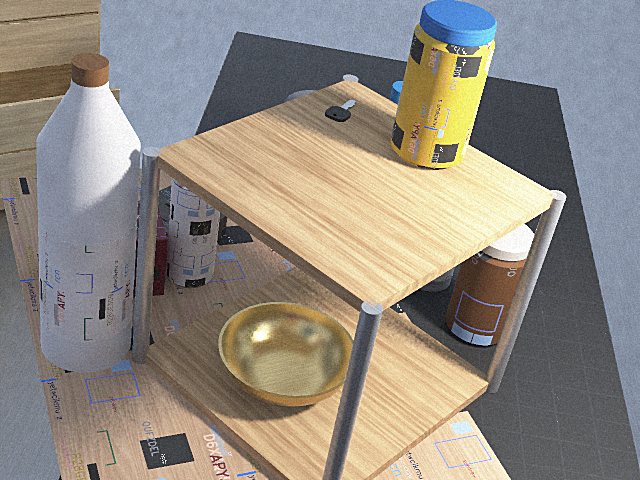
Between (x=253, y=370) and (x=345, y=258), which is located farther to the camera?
(x=253, y=370)

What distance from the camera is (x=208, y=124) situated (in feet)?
4.510

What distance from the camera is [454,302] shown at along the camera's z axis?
107.5cm

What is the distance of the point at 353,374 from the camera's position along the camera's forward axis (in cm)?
75.6

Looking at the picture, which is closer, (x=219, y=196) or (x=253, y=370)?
(x=219, y=196)

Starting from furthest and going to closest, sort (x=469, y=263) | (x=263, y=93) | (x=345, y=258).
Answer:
1. (x=263, y=93)
2. (x=469, y=263)
3. (x=345, y=258)

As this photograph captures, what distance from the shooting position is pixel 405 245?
0.794 m

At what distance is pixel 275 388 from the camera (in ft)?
3.162

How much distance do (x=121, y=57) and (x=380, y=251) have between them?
272.3 centimetres

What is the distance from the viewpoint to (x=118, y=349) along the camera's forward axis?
38.21 inches

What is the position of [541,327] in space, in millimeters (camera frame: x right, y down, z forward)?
(250, 99, 1125)

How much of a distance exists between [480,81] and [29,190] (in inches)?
23.46

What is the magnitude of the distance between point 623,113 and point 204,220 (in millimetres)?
2831

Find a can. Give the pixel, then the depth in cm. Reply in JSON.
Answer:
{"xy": [191, 238], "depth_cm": 104.4}

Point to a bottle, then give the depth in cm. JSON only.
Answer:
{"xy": [87, 223], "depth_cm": 86.0}

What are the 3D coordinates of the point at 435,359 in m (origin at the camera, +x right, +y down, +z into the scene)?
(0.120, 0.124, 1.038)

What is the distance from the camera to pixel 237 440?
919 millimetres

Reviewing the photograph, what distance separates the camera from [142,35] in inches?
137.41

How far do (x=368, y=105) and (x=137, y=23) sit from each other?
275.6cm
